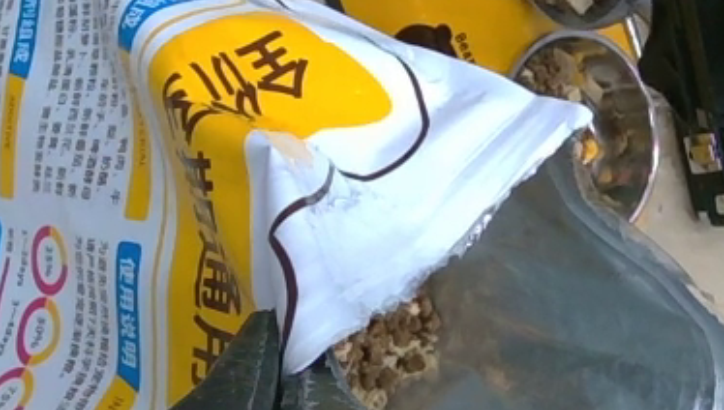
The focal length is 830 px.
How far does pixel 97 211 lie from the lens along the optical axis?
0.199m

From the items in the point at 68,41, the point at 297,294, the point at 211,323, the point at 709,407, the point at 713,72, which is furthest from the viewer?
the point at 713,72

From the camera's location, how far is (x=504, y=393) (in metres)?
0.302

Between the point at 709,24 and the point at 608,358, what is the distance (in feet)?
0.504

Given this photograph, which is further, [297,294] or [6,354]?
[6,354]

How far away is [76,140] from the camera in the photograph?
20.7cm

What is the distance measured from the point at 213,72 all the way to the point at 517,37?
1.208 ft

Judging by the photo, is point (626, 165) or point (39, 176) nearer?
point (39, 176)

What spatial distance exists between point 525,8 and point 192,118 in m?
0.389

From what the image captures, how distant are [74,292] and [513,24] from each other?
0.372m

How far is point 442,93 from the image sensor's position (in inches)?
7.44

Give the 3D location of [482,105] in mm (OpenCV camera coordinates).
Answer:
(27, -22, 186)

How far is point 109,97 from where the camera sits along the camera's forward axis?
0.197 metres

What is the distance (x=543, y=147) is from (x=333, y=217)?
5.5cm

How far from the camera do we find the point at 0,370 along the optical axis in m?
0.218

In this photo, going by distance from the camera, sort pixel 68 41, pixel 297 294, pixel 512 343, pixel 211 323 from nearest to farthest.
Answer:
1. pixel 297 294
2. pixel 211 323
3. pixel 68 41
4. pixel 512 343

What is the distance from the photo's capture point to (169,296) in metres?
0.179

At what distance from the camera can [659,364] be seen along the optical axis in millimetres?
276

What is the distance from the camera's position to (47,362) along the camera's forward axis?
0.206 metres

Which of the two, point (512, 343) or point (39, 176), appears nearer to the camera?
point (39, 176)

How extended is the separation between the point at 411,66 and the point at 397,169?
1.41 inches

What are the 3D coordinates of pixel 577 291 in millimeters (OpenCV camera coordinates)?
(73, 29, 287)

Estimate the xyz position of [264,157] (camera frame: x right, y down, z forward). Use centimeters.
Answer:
(-1.8, -0.9, 15.0)
